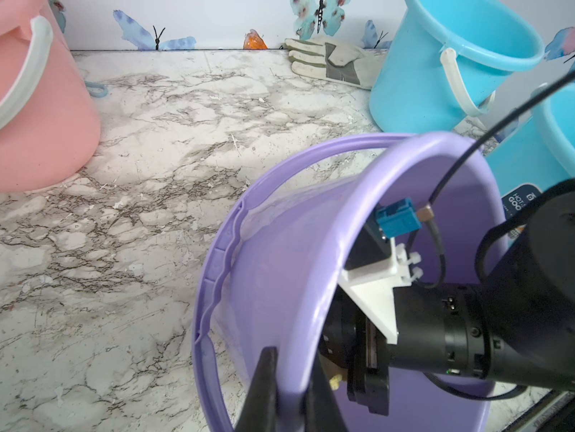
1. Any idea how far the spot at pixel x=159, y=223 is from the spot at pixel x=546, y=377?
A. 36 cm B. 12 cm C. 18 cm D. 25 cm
A
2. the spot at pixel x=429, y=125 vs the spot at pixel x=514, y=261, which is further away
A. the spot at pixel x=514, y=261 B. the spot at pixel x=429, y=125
B
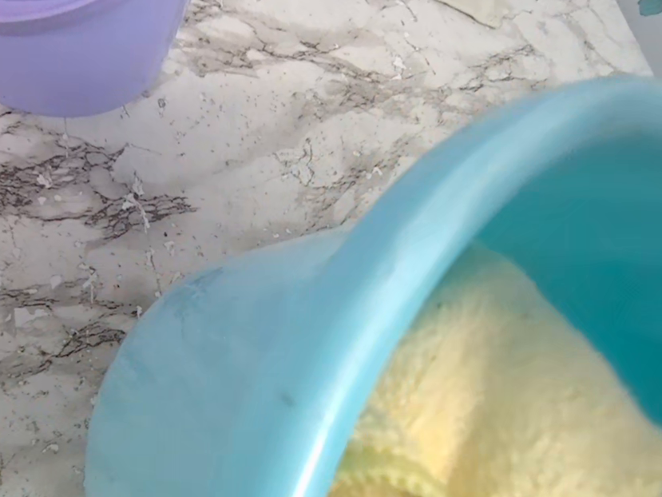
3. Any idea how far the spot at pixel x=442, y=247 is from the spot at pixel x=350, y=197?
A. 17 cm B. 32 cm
B
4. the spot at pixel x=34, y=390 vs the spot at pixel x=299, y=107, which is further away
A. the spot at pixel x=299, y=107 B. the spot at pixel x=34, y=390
A
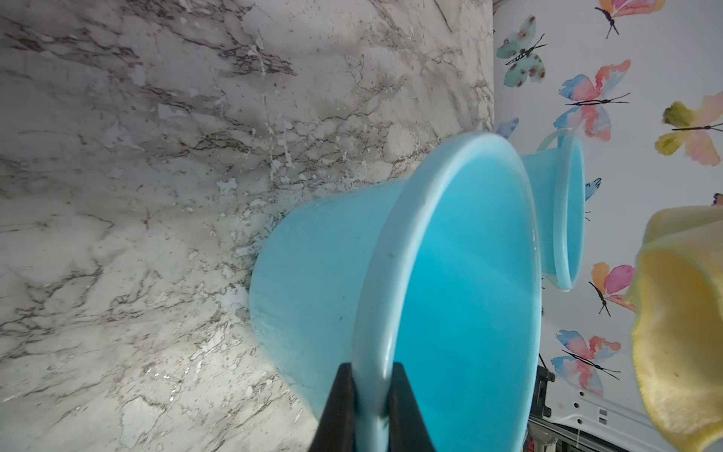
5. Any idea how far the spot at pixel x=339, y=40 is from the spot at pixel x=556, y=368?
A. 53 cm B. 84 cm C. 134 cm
B
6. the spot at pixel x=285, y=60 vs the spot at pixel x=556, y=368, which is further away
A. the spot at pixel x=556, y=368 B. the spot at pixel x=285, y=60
A
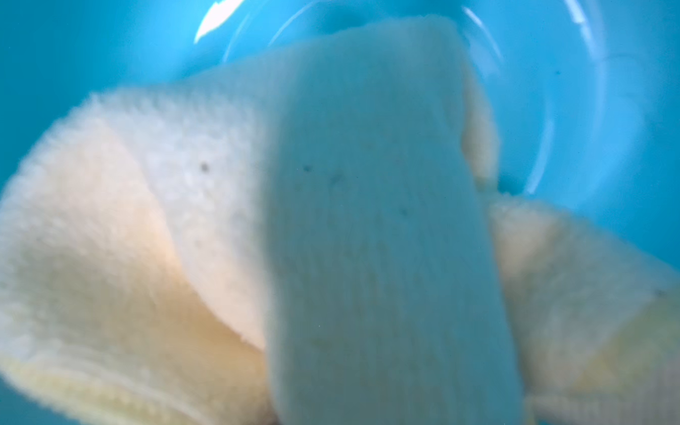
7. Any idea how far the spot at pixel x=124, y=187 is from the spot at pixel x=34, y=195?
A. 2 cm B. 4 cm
A
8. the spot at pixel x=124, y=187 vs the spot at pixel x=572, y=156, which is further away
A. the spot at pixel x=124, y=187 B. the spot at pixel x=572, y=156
B
